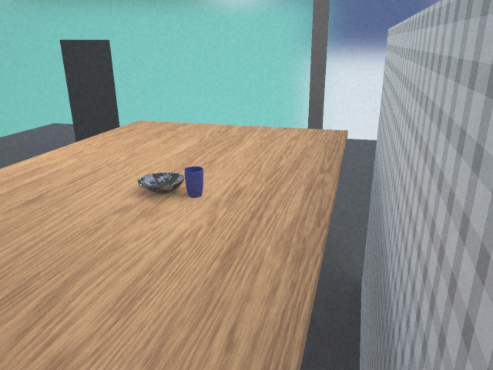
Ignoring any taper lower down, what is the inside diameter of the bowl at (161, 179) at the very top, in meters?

0.12 meters

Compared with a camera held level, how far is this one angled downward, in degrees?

20°

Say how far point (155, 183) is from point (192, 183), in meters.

0.16 meters

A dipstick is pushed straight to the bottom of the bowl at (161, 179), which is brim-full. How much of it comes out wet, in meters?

0.03 meters

